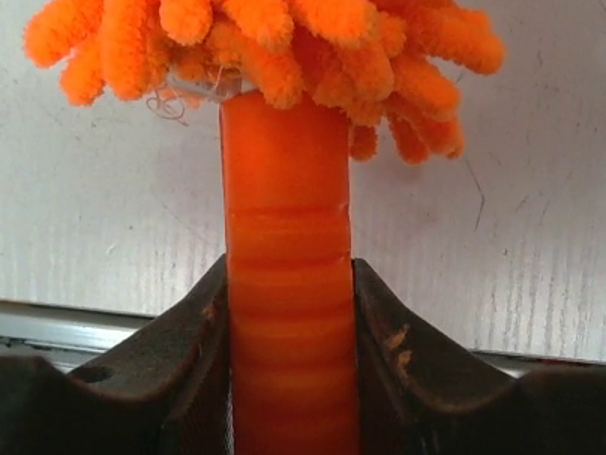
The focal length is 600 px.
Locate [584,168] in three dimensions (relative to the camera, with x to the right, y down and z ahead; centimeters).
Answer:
(9.4, -2.0, 19.7)

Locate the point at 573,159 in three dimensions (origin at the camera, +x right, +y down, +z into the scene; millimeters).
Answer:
(91, -23, 197)

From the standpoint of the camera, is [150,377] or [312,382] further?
[312,382]

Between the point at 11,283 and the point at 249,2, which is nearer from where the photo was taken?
the point at 249,2

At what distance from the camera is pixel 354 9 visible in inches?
3.33

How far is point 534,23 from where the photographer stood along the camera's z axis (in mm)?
192

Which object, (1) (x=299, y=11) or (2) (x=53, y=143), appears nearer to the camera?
(1) (x=299, y=11)

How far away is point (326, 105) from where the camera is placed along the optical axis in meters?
0.103

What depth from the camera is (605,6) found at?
187 millimetres

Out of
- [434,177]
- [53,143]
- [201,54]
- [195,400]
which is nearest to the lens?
[195,400]

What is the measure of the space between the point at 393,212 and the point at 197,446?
0.148m

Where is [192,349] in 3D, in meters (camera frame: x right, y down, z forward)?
(-0.016, 0.018, 0.088)

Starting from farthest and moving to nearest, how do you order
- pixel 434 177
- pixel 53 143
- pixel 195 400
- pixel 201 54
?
pixel 53 143 → pixel 434 177 → pixel 201 54 → pixel 195 400

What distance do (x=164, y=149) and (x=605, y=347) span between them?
172 millimetres

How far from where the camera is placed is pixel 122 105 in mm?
221

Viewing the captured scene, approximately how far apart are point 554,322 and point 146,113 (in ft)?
0.541

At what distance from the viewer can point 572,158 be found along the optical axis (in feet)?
0.646

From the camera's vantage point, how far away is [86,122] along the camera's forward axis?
22.5 cm

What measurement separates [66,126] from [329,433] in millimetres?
170

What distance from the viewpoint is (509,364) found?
0.212 meters

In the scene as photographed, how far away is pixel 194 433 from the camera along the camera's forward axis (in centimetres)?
7.1

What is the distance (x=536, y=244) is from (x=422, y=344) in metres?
0.129

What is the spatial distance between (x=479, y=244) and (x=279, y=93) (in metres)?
0.134
